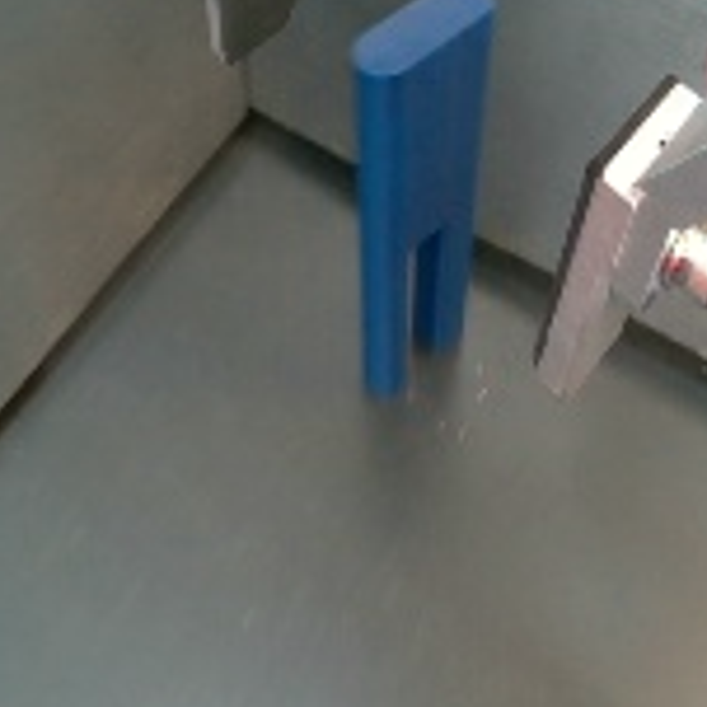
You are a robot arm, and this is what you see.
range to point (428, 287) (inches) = 9.6
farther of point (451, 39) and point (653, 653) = point (653, 653)
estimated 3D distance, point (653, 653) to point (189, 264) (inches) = 7.4
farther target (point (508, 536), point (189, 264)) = point (189, 264)
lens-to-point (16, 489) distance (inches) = 9.4
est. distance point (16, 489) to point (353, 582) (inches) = 4.4
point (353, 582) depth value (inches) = 8.7
